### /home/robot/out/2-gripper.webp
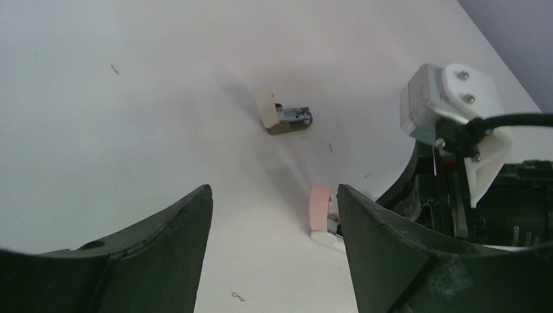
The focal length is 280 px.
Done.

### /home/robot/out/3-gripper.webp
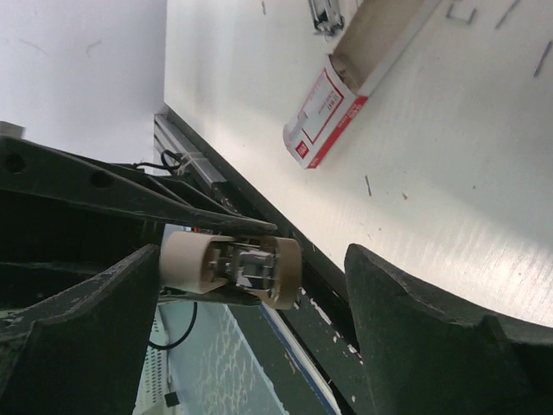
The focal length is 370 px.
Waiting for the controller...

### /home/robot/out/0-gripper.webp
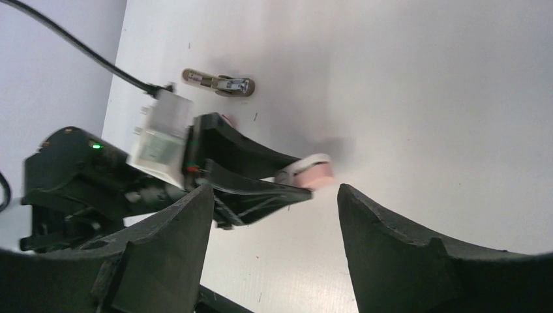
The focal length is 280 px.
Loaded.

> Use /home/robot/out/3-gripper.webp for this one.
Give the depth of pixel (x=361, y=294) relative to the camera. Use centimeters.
12.8 cm.
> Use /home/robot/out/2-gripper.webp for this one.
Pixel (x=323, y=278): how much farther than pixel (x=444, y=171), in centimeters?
9.9 cm.
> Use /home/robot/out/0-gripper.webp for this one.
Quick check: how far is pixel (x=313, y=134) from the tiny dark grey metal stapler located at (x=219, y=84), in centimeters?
18.2 cm.
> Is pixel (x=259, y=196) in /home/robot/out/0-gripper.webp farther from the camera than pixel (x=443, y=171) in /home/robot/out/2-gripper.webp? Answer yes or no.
Yes.
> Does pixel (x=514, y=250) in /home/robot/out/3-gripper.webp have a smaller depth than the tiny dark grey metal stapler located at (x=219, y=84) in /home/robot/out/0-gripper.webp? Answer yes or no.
Yes.
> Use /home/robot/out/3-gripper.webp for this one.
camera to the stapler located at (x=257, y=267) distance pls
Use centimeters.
14.3 cm.
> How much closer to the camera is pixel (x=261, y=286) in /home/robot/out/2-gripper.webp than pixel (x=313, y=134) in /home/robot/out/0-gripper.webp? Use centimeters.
9.1 cm.
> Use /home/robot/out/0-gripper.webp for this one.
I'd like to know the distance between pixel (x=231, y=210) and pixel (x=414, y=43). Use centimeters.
25.1 cm.
